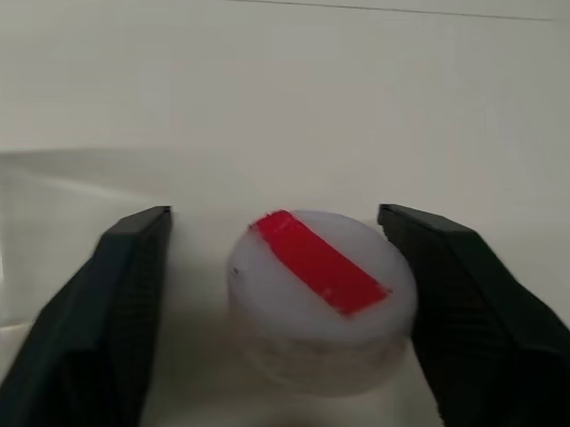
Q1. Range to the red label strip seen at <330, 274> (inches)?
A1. about 3.0 in

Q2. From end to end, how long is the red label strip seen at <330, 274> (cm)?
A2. about 2.7 cm

